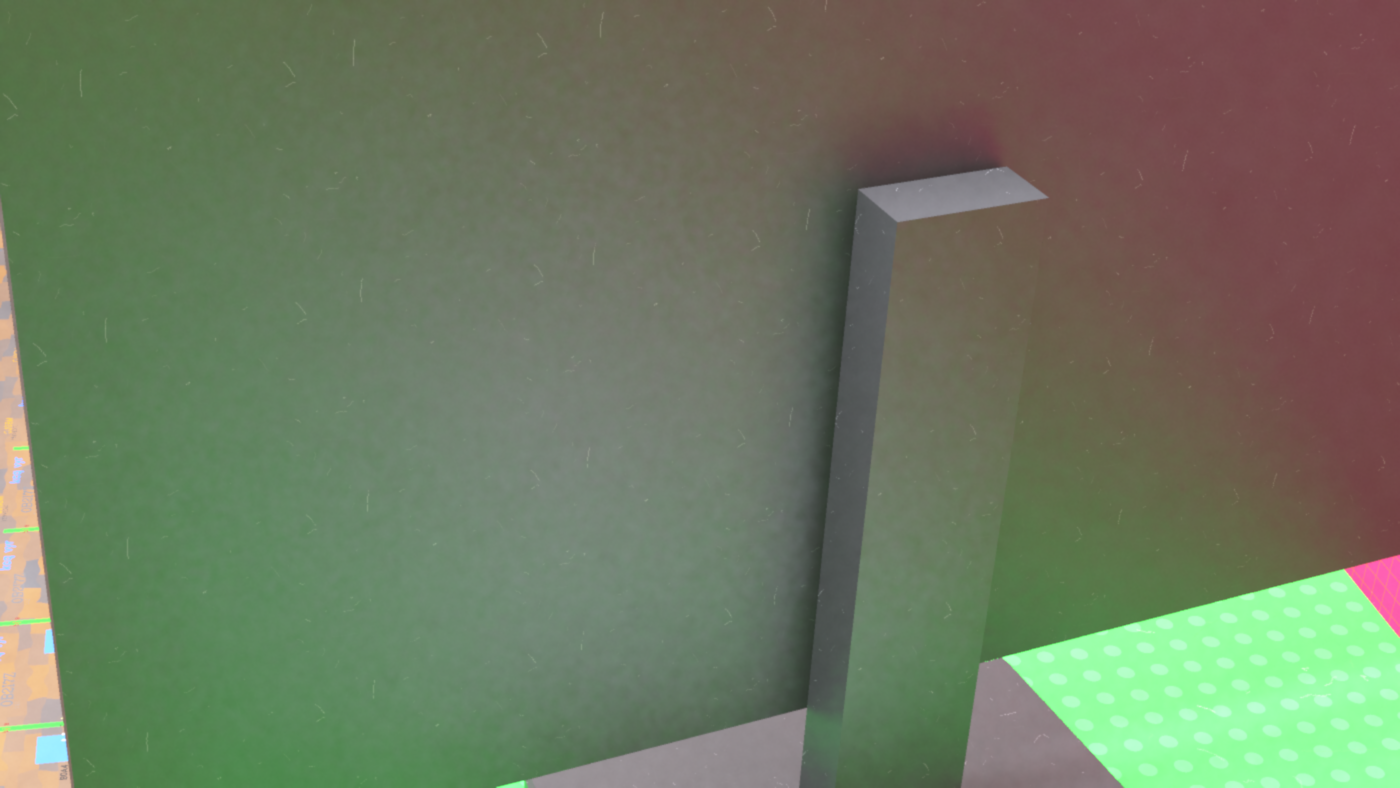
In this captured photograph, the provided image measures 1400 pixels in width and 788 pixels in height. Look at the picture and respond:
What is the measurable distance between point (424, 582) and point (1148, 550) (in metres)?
0.295

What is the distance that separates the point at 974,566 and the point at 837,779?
0.094m

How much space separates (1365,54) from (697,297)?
10.14 inches

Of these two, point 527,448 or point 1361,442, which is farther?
point 1361,442

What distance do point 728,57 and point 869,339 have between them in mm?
108

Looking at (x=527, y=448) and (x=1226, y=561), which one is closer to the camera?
(x=527, y=448)

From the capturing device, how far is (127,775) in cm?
65.9

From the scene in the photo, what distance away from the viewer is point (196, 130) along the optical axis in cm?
56.6

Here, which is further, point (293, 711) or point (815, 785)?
point (815, 785)

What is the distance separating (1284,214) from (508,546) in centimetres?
30.2

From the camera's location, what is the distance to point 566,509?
0.682m

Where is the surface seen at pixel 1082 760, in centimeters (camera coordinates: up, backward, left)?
(-14.7, -85.3, -15.4)

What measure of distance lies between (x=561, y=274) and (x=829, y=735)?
21.7 centimetres

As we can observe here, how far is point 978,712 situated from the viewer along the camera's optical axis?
876mm

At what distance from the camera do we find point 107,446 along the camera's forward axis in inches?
23.65

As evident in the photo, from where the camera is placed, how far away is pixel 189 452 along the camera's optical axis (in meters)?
0.613

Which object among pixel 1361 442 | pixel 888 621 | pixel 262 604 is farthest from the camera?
pixel 1361 442

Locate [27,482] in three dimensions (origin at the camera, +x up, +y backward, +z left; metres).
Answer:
(-0.099, -2.370, 0.751)

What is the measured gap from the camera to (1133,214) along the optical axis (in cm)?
72.6

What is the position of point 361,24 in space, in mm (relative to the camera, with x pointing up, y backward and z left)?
(100, -572, 91)

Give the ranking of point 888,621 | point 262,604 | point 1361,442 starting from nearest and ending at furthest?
point 262,604 → point 888,621 → point 1361,442

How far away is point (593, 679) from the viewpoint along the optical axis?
723mm

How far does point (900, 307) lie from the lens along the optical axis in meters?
0.666
